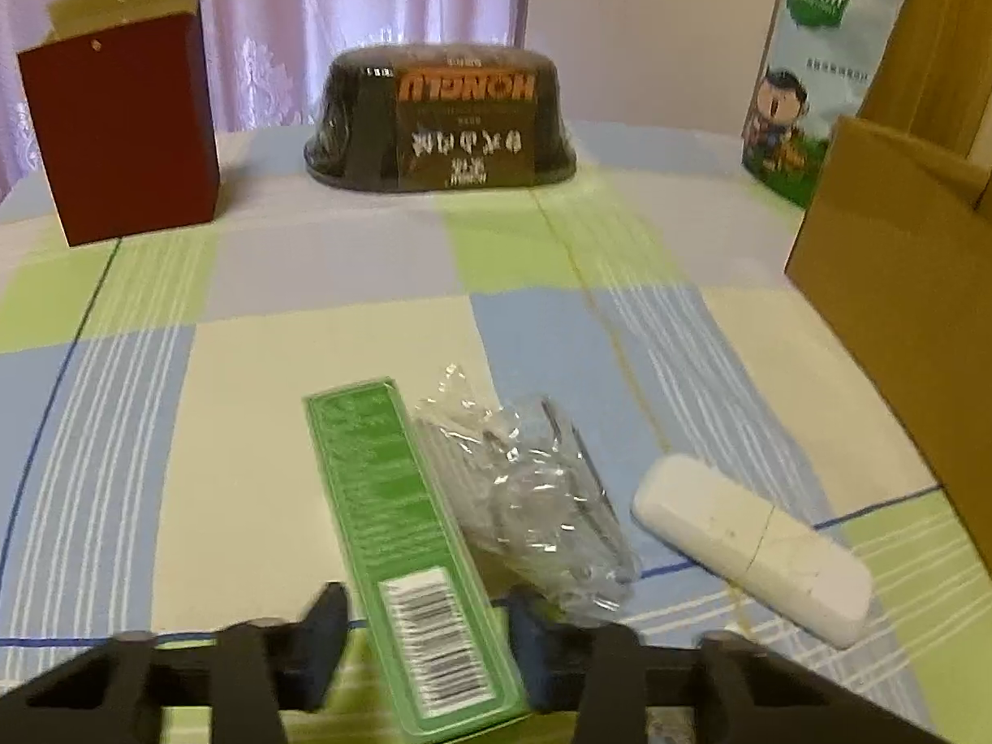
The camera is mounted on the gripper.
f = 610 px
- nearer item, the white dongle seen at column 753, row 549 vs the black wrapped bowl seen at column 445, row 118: white dongle
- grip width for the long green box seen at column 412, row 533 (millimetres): 32
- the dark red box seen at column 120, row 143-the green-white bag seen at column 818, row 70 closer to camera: dark red box
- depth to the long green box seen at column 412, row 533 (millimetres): 159
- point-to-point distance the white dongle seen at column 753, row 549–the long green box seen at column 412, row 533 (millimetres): 135
